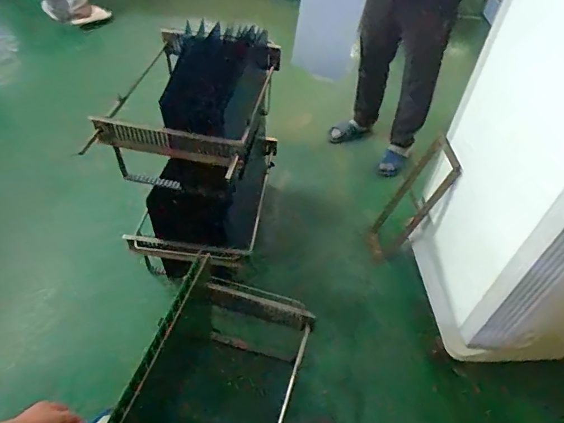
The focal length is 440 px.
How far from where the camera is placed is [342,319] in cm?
173.3

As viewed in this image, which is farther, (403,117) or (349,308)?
(403,117)

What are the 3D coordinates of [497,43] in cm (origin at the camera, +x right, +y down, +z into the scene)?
(59.8, -46.6, 121.6)

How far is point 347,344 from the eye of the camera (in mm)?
1689

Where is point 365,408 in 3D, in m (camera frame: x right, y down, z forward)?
(0.294, 0.694, 1.542)

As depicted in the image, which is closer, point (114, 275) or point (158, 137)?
point (158, 137)

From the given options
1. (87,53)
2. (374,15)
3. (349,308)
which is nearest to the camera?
(87,53)

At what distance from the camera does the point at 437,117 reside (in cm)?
215.7

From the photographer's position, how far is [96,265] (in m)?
1.570

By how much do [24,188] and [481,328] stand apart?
1.490m

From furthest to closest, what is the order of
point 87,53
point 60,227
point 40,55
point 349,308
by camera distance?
point 349,308 > point 60,227 > point 87,53 > point 40,55

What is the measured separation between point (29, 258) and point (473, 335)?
1522 mm

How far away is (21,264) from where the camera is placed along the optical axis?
1576mm

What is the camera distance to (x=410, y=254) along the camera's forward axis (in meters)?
1.654

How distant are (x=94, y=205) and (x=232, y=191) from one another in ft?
1.554

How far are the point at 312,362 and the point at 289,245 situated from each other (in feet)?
1.598

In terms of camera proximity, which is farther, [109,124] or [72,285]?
[72,285]

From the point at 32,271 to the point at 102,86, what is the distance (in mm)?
722

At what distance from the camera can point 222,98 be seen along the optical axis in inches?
62.22

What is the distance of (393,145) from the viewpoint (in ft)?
7.384

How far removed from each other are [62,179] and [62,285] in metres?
0.379

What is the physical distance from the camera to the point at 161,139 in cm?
121.1

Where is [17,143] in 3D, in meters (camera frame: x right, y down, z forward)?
(-0.776, -0.199, 1.284)
